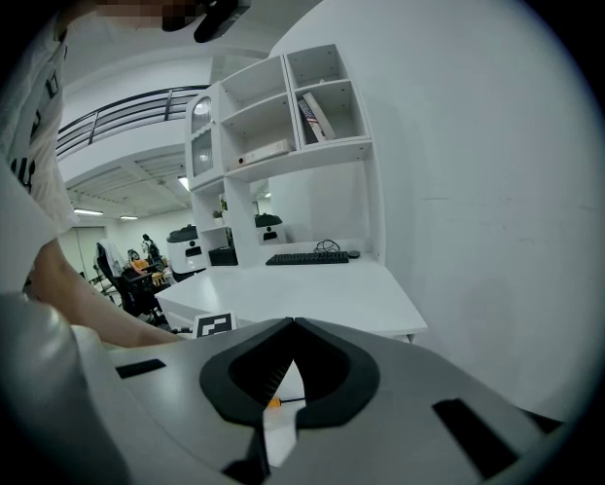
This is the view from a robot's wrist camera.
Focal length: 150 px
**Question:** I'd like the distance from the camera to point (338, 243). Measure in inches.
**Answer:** 33.8 in

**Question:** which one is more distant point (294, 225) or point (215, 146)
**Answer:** point (294, 225)

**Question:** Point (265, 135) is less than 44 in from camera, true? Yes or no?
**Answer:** yes

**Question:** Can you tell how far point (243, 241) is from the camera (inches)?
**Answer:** 31.4 in

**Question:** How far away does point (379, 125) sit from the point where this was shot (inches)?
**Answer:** 25.5 in

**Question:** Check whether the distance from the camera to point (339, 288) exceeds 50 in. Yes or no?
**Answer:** no

